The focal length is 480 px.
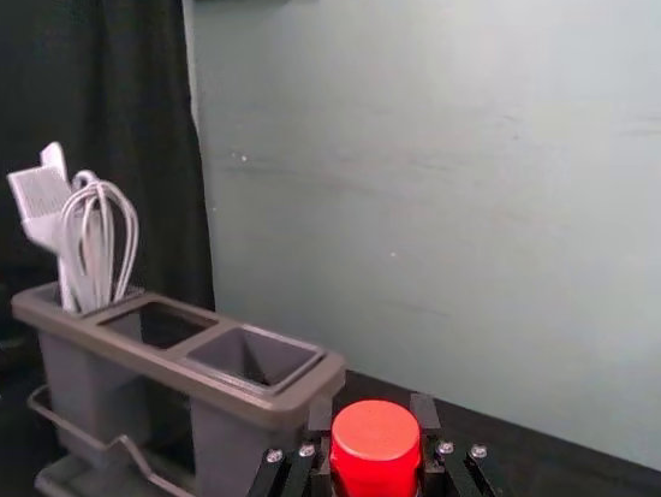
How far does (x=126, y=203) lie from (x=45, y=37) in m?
0.633

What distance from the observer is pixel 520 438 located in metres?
0.433

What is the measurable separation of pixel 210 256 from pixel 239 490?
803 mm

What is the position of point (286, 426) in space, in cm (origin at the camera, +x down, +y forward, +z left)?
(8.1, 21.7, 2.0)

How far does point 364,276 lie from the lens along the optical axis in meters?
0.841

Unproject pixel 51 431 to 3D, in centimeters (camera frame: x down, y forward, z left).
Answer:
(16.5, 43.1, 25.2)

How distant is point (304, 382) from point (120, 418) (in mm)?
176

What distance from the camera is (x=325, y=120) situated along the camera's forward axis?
2.623 ft

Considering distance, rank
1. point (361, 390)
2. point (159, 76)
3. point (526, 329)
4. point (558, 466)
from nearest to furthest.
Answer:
point (558, 466) → point (361, 390) → point (526, 329) → point (159, 76)

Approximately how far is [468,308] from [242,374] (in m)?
0.541

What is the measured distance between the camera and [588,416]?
2.316ft

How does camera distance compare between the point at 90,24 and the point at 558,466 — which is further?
the point at 90,24

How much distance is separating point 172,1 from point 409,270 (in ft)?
2.089

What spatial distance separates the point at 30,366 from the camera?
20.68 inches

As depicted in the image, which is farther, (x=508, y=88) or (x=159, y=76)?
(x=159, y=76)

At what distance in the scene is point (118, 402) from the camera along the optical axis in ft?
1.085

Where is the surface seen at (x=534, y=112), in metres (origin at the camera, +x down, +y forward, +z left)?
(-0.186, 0.635, -0.278)

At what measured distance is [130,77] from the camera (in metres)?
0.846

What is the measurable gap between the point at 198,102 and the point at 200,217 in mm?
227

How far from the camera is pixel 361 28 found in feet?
2.380

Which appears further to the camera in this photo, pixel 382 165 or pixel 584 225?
pixel 382 165

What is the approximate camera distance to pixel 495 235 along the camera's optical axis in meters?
0.705

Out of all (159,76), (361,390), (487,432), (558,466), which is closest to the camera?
(558,466)
